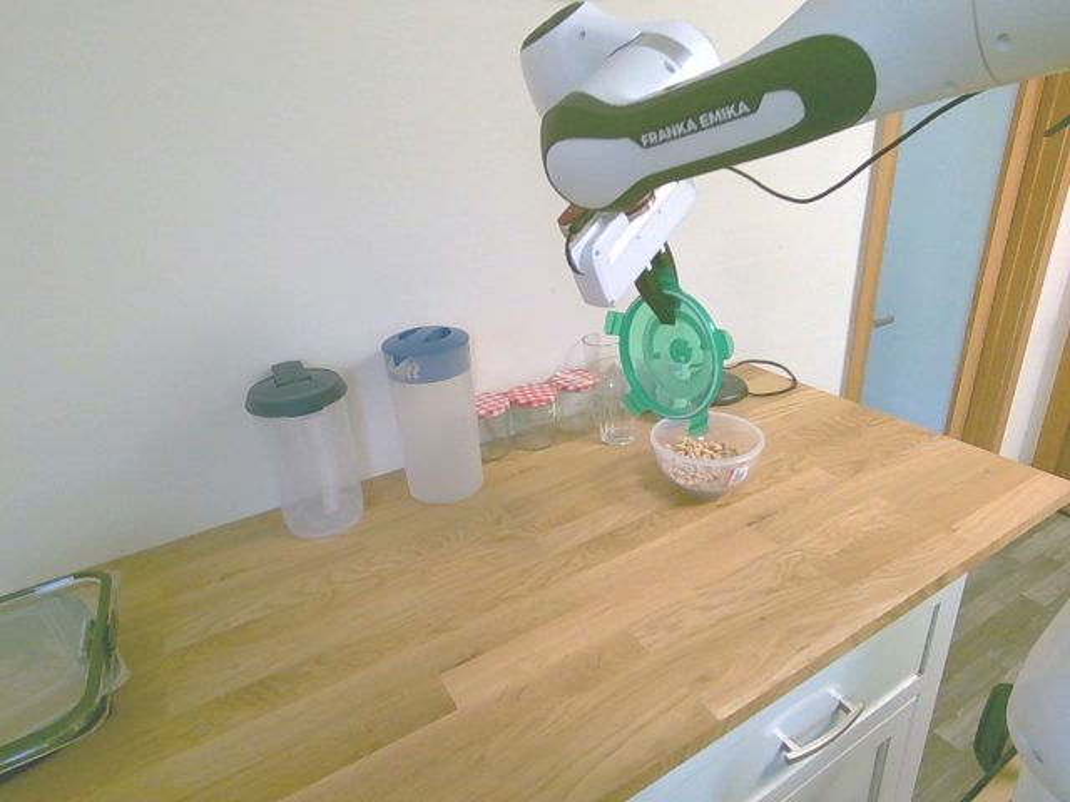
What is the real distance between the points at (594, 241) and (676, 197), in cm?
14.0
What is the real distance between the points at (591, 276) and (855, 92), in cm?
31.8
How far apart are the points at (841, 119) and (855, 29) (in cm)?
4.8
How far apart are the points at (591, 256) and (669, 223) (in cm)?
13.1
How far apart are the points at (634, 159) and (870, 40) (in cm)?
16.5
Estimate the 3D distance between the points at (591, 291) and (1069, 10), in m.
0.425
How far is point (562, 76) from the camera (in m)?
0.579
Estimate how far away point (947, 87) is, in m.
0.384
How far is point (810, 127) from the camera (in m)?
0.407
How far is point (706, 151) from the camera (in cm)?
45.4
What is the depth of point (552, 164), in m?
0.529
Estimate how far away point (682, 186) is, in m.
0.736
